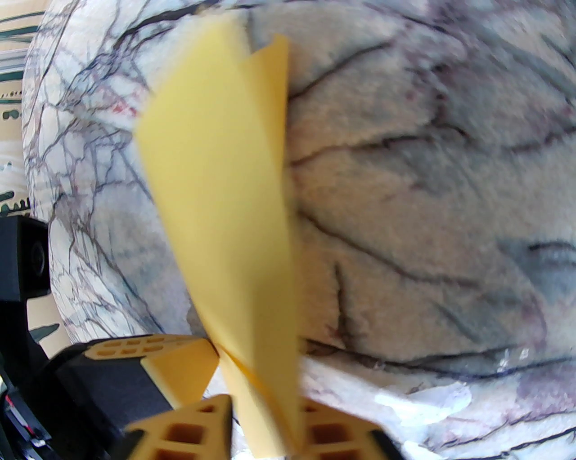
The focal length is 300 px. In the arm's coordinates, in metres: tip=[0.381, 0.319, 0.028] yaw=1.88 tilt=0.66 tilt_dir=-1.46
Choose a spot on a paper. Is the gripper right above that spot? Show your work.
Paper: pixel (210, 134)
Spot straight below the gripper: (293, 356)
Offset right in the image ≈ -0.038 m
Offset up in the image ≈ 0.074 m
Image right, in the arm's axes = (cos(yaw), sin(yaw)) = (cos(1.88), sin(1.88)) = (-0.304, 0.953)
Image up, in the arm's axes = (-sin(yaw), cos(yaw)) = (-0.953, -0.304)
Move = offset right × image right + offset up × image up = -0.038 × (-0.304, 0.953) + 0.074 × (-0.953, -0.304) = (-0.059, -0.059) m
Goal = tip + move = (0.381, 0.319) + (-0.059, -0.059) = (0.322, 0.260) m
Distance to move = √((-0.059)² + (-0.059)²) = 0.083 m
Lined up (within 0.02 m)? 0.083 ≥ 0.02, so no
